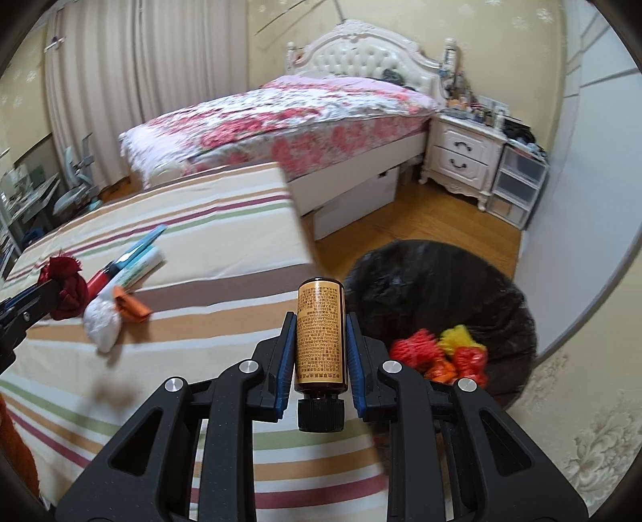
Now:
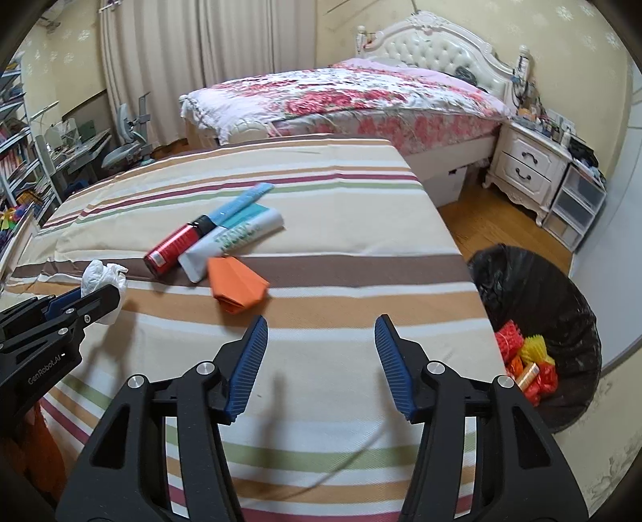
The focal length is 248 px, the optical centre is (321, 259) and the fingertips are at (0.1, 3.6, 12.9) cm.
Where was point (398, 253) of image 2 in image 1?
[247, 272]
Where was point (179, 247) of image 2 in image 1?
[95, 289]
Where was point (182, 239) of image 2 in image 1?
[97, 282]
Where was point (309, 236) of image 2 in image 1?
[181, 267]
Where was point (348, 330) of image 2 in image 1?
[194, 340]
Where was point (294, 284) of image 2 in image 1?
[162, 309]
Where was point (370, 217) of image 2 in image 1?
[229, 244]
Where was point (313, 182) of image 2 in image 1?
[196, 218]
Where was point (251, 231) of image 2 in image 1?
[139, 268]
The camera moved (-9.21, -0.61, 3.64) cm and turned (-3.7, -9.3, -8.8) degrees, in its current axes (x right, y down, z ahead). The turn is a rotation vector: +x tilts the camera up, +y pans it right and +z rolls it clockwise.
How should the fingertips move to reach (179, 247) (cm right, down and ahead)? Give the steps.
Same point in image 1: (95, 289)
Lens distortion: too large to triangulate
Estimated depth ≈ 18.1 cm
Right of the camera ≈ -11.8 cm
Down from the camera ≈ -1.0 cm
From the fingertips = (right, down, depth) - fingertips = (-11.8, -1.0, 18.1) - (0.1, 3.6, 12.9) = (-11.9, -4.6, 5.2) cm
Would the fingertips close on that exact spot? no
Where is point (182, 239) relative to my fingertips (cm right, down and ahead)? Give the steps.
Same point in image 1: (97, 282)
Lens distortion: too large to triangulate
Estimated depth ≈ 18.5 cm
Right of the camera ≈ -11.8 cm
Down from the camera ≈ -1.7 cm
From the fingertips = (right, down, depth) - fingertips = (-11.8, -1.7, 18.5) - (0.1, 3.6, 12.9) = (-11.9, -5.3, 5.6) cm
Would the fingertips close on that exact spot? no
